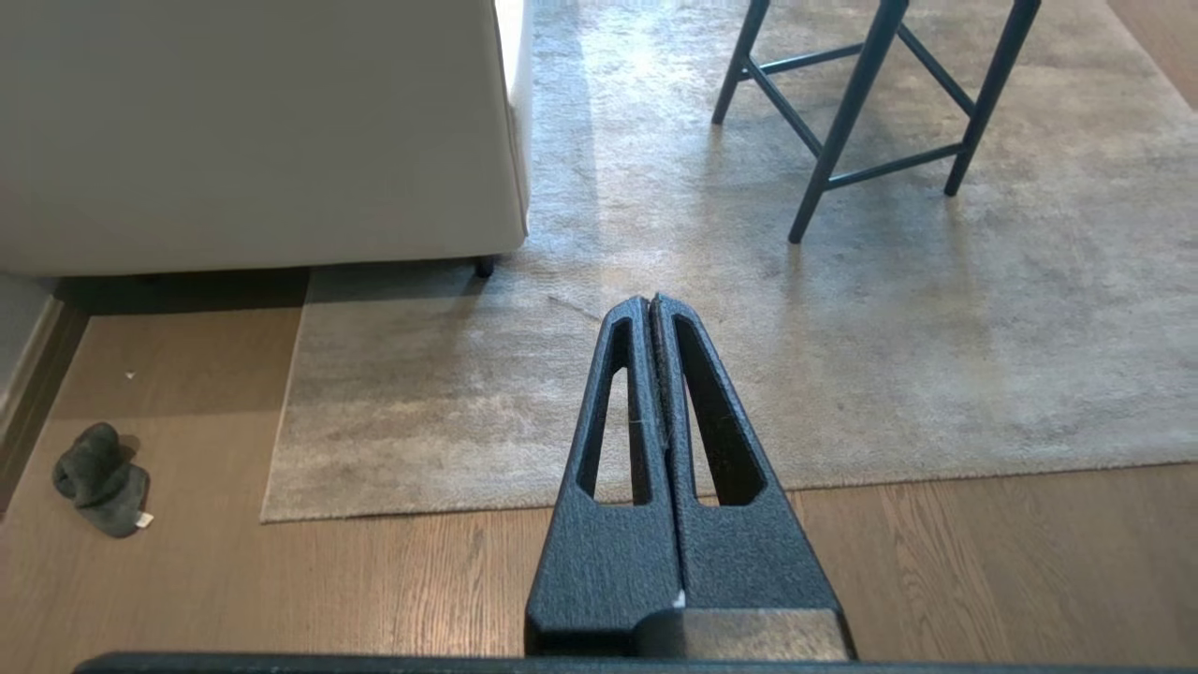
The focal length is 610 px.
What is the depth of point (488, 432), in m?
1.004
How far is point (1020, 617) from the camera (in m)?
0.892
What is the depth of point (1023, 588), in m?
0.912
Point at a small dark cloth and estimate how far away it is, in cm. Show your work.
Position in the image: (101, 480)
Endpoints: (72, 445), (139, 513)
Apparent span = sqrt((139 - 72)**2 + (513 - 445)**2) = 95 px
Actual span ~ 14.0 cm
Depth = focal length * actual span / apparent span = 610 * 14.0 / 95 = 89.9 cm
